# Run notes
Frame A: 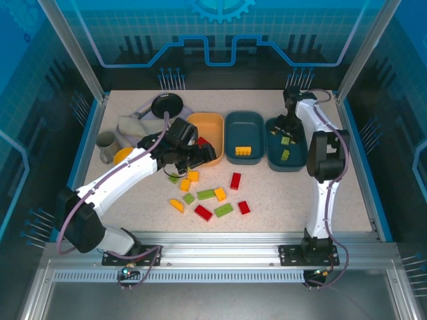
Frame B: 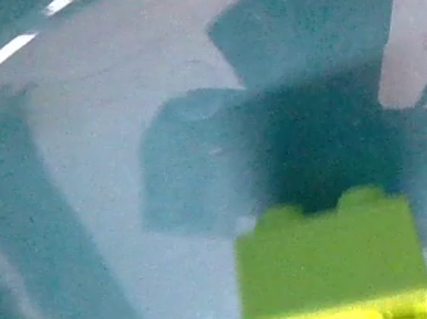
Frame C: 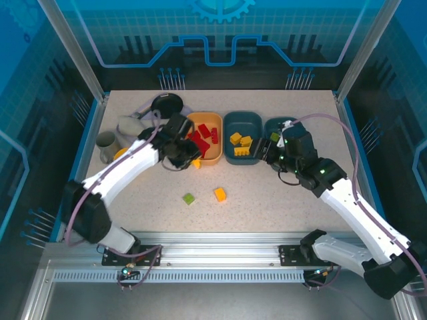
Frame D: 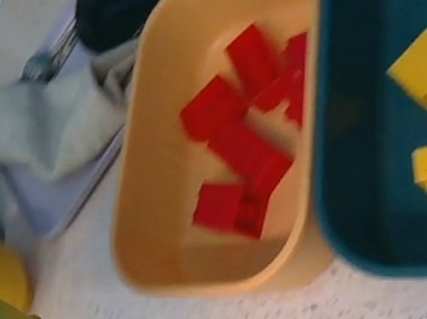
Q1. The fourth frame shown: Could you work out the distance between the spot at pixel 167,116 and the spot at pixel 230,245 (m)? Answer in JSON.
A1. {"value_m": 0.117}

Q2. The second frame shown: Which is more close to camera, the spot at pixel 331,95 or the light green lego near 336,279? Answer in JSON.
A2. {"value": "light green lego near 336,279"}

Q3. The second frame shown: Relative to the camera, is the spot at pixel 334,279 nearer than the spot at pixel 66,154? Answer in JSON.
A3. {"value": true}

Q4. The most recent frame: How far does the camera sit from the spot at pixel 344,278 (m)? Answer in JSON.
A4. {"value_m": 0.367}

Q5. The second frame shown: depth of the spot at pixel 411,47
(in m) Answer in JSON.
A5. {"value_m": 0.117}

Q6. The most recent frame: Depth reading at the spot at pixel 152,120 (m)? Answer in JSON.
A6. {"value_m": 0.470}

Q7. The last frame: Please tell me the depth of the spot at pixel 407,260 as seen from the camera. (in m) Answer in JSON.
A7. {"value_m": 0.337}

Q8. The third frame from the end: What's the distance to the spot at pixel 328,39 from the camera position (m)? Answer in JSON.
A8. {"value_m": 0.118}

